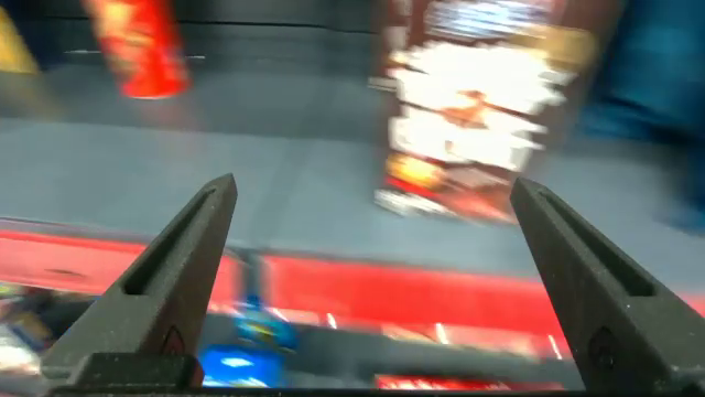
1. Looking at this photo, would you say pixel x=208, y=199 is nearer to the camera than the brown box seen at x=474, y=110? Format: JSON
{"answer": true}
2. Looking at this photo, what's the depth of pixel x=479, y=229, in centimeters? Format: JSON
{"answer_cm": 24.6}
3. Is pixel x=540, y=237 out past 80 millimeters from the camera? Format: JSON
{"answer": true}
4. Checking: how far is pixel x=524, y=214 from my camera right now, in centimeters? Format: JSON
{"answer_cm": 11.4}
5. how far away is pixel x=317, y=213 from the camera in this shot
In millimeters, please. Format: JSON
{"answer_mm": 260}
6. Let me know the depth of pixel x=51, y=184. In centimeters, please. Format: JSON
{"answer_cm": 28.7}
